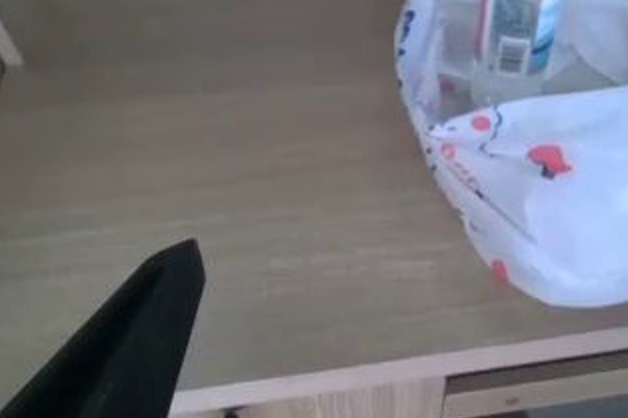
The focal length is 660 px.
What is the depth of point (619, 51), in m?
0.525
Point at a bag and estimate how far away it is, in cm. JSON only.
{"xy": [597, 173], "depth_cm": 34.2}
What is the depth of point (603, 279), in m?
0.378
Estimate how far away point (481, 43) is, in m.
0.472
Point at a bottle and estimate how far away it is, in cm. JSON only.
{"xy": [507, 65], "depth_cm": 47.3}
